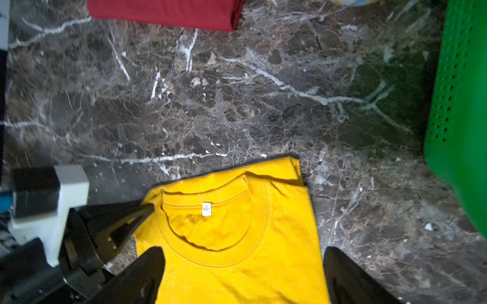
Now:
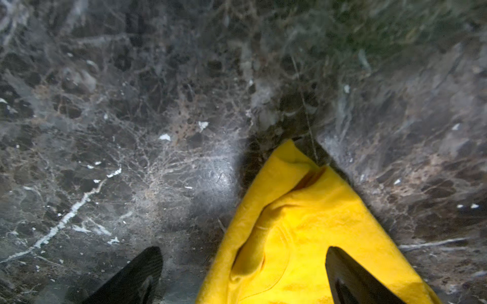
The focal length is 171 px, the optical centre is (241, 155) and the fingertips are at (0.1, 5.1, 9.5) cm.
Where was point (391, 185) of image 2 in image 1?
[365, 257]
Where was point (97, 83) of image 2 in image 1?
[254, 117]
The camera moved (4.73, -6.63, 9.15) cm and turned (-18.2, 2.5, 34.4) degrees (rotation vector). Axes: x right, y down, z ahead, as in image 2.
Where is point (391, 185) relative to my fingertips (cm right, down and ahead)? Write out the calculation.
Match in image 1: (365, 257)
Lens distortion: small, but non-square pixels can throw off triangulation
Depth ≈ 11.1 cm
Right of the camera ≈ 9.8 cm
Down from the camera ≈ 1.8 cm
Offset = (right, down, depth) − fingertips = (9.8, 1.8, 11.1) − (0.1, 5.1, 9.5) = (9.7, -3.3, 1.6) cm
Is that point where the fingertips would close? no
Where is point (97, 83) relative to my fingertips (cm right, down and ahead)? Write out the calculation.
Match in image 1: (254, 117)
Lens distortion: small
Corrected for the turn = (254, 117) rotated by (18.2, -2.5, -34.4) degrees = (204, 58)
Disparity in x = 204 − 97 = 107 px
Pixels from centre = 204 − 241 = -37 px
Depth = (focal length × move right − pixels from centre × move ahead) / disparity = (171 × 4.73 − (-37) × 9.15) / 107 = (808.83 − (-338.55)) / 107 = 1147.38 / 107 = 10.7 cm
Right of the camera ≈ -9.0 cm
Down from the camera ≈ -4.2 cm
Offset = (right, down, depth) − fingertips = (-9.0, -4.2, 10.7) − (0.1, 5.1, 9.5) = (-9.1, -9.3, 1.2) cm
Is that point where the fingertips would close? no
